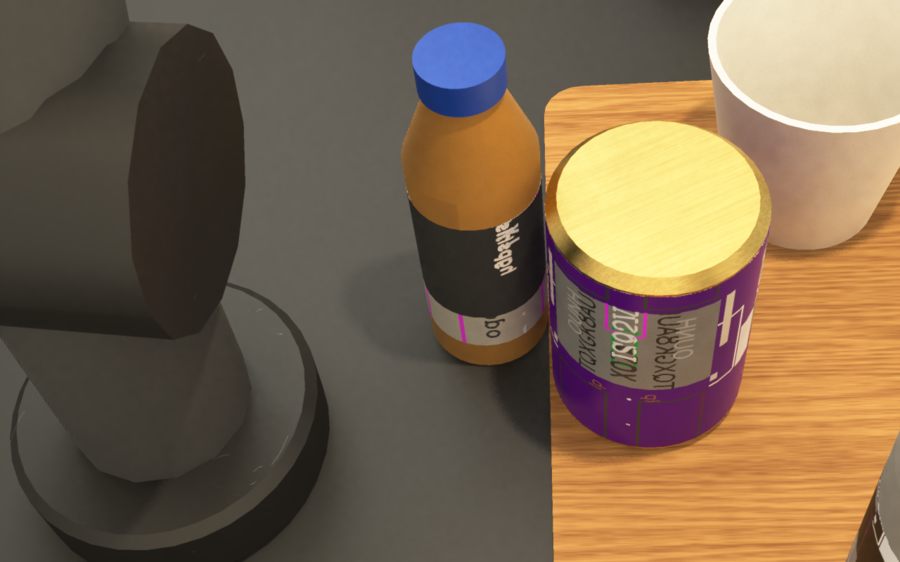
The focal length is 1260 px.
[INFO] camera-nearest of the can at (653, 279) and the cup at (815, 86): the can
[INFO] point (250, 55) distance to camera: 24.7 inches
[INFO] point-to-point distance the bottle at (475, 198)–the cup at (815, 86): 7.7 inches
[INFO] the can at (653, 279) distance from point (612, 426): 3.7 inches
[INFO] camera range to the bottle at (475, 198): 16.7 inches
